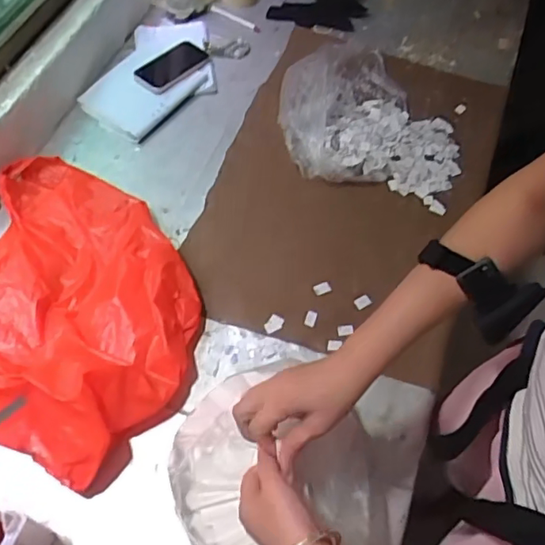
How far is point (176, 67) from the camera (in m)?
1.116
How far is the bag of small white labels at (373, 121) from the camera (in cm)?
103.4
